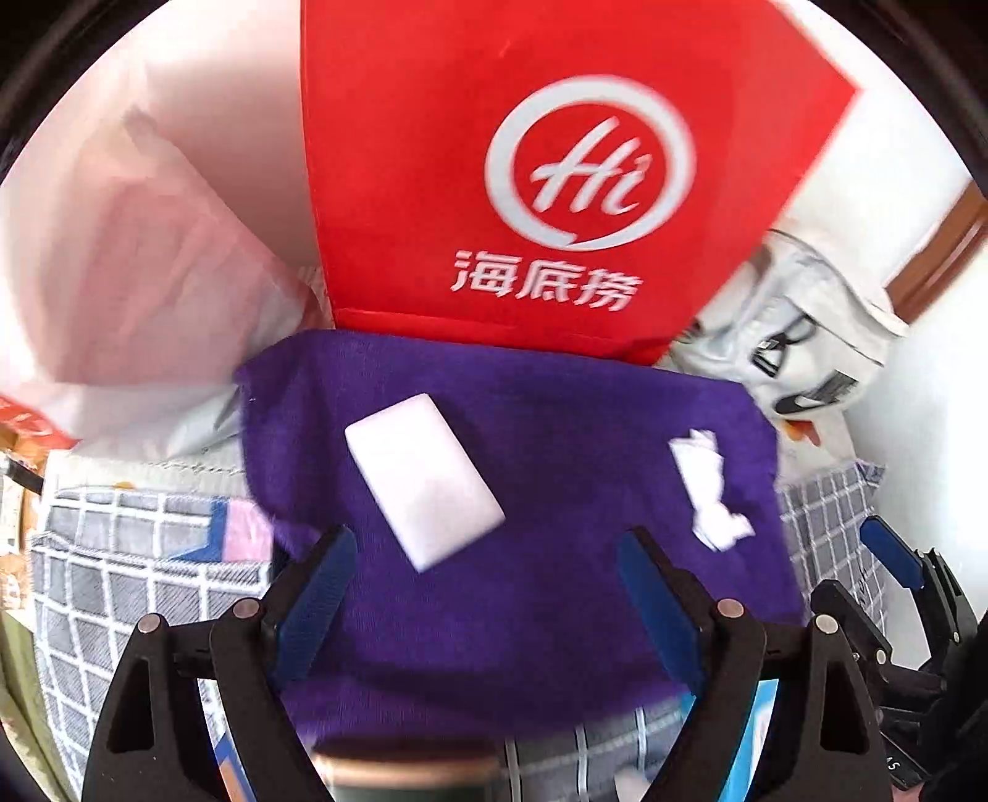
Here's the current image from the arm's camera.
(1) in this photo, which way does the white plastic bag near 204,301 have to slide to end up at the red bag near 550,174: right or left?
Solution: Right.
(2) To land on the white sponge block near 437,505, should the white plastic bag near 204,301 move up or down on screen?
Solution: Down.
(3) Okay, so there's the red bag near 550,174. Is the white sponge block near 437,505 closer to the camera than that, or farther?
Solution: Farther.
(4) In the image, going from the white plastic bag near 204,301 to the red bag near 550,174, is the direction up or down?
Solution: Up.
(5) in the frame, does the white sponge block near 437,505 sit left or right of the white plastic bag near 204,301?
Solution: Right.
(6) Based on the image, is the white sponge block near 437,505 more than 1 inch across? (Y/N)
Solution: Y.
